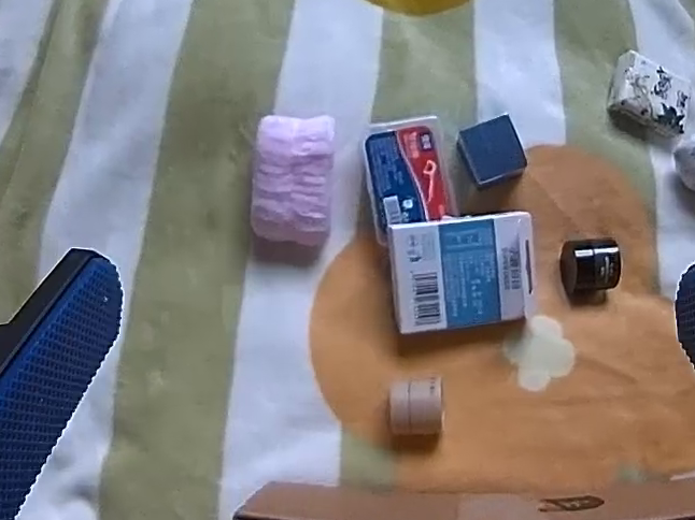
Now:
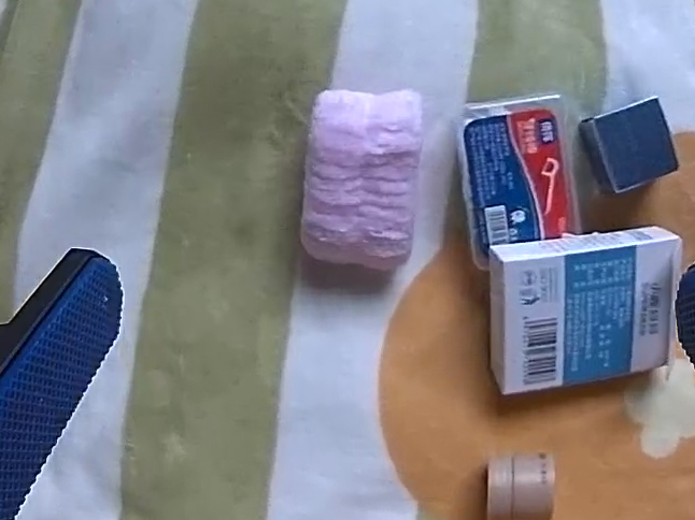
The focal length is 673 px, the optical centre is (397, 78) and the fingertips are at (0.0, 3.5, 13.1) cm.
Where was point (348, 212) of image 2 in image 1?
[282, 198]
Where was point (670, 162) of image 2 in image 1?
[519, 161]
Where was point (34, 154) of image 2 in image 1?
[56, 167]
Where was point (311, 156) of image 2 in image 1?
[256, 159]
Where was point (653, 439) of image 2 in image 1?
[527, 377]
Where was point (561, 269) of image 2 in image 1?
[436, 235]
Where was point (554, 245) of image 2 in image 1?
[435, 222]
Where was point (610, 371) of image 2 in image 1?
[484, 318]
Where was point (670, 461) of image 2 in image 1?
[543, 394]
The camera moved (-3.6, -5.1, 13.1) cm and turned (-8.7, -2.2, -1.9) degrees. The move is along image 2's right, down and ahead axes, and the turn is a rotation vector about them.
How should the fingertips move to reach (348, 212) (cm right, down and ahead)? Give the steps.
Same point in image 1: (282, 198)
Lens distortion: small
Without the rotation = (282, 198) rotated by (8.7, 2.2, 1.9) degrees = (308, 91)
Shift in y = 91 - 212 = -121 px
Pixels from centre = 91 - 78 = 13 px
Depth = (focal length * move down - pixels from centre * move ahead) / shift = (673 * (-5.1) - 13 * 13.1) / (-121) = (-3432.3 - 170.3) / (-121) = -3602.6 / (-121) = 29.8 cm
Right of the camera = (x - centre x) * depth / focal length = (348 - 397) * 29.8 / 673 = -2.2 cm
Down from the camera = (y - centre y) * depth / focal length = (212 - 78) * 29.8 / 673 = 5.9 cm
From the fingertips = (right, down, depth) - fingertips = (-2.2, 5.9, 29.8) - (0.0, 3.5, 13.1) = (-2.2, 2.4, 16.7) cm
Between the fingers? no
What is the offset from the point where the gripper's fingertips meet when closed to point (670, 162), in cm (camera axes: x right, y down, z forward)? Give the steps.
Same point in image 1: (519, 161)
Lens distortion: too large to triangulate
Estimated depth: about 31.0 cm
Right of the camera: about 13.4 cm
Down from the camera: about 4.1 cm
From the fingertips = (right, down, depth) - fingertips = (13.4, 4.1, 31.0) - (0.0, 3.5, 13.1) = (13.4, 0.6, 17.9) cm
Between the fingers? no
